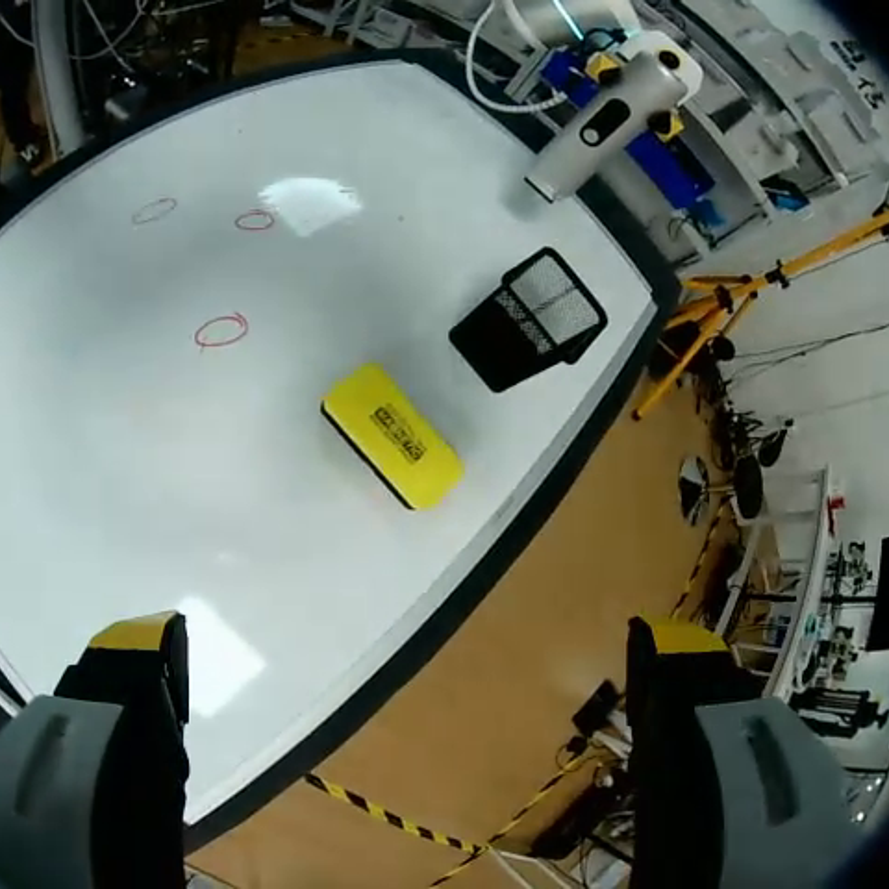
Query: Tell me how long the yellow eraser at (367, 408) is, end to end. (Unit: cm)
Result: About 11.0 centimeters.
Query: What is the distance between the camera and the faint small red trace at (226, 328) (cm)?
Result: Looks like 27.1 centimeters.
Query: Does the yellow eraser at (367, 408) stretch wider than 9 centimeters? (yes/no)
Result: No.
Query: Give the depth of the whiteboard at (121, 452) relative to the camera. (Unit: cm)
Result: 23.1 centimeters.
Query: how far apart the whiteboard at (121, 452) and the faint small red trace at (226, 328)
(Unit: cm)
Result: roughly 12.6 centimeters
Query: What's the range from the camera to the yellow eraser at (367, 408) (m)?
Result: It's 0.272 meters away.
